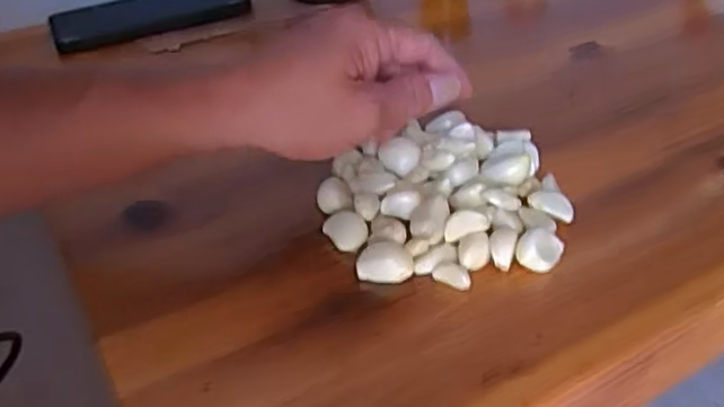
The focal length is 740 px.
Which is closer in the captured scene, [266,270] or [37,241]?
[266,270]

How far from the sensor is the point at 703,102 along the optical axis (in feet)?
1.75

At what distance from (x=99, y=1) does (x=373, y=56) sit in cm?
49.0

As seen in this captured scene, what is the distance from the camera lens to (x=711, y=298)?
350 mm

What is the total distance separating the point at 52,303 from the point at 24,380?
0.08 meters

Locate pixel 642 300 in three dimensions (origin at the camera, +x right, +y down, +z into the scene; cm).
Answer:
(13.8, 4.8, 35.2)

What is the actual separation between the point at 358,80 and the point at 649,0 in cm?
48.1

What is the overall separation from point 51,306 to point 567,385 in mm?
655

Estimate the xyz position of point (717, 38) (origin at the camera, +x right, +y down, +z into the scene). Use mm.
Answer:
(329, -152, 645)

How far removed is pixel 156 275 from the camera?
40.9cm

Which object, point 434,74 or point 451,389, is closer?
point 451,389

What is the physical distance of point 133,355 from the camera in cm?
35.8

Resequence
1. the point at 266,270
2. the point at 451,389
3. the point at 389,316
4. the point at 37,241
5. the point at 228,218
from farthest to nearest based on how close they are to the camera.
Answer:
the point at 37,241
the point at 228,218
the point at 266,270
the point at 389,316
the point at 451,389

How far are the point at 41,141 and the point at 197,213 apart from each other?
100 millimetres

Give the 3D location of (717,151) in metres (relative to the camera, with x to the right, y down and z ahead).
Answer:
(0.239, -0.035, 0.471)

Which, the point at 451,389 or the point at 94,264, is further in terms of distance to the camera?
the point at 94,264

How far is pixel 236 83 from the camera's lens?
364 millimetres

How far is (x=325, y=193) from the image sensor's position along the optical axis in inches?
17.01

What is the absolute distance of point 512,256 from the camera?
0.38 meters

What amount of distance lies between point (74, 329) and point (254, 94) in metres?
0.56

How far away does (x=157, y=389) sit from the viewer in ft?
1.11

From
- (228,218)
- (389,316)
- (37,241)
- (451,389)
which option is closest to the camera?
(451,389)

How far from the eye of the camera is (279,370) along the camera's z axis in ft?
1.13
